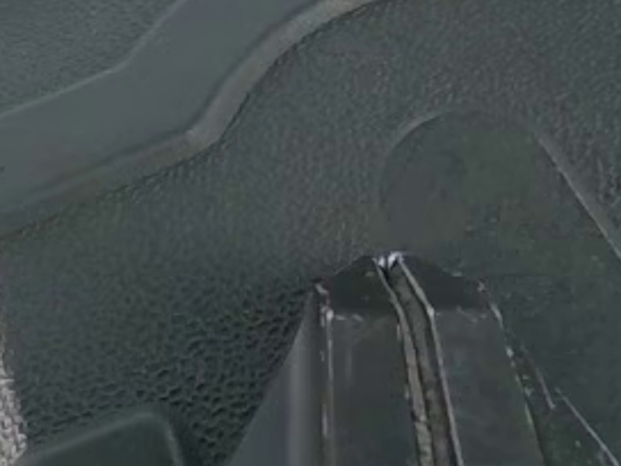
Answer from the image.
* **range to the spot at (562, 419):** 7.5 centimetres
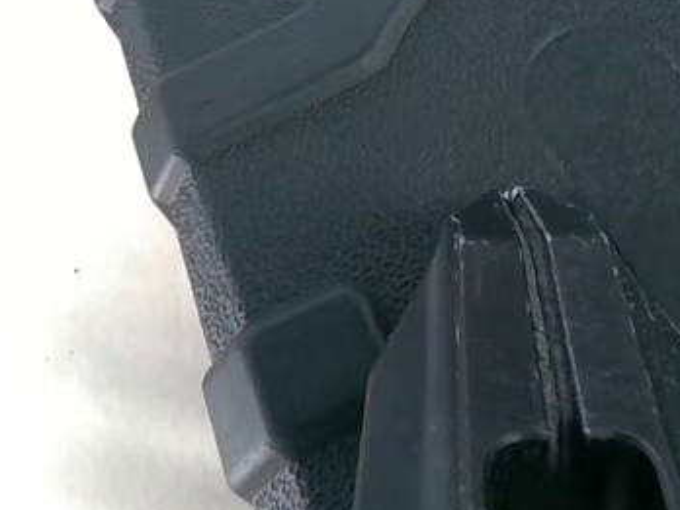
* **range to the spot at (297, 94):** 11.8 centimetres
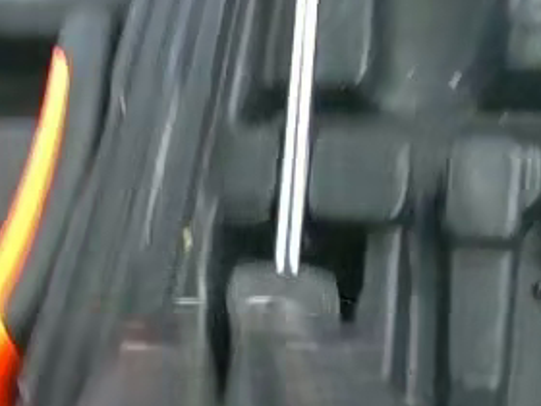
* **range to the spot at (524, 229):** 13.2 centimetres
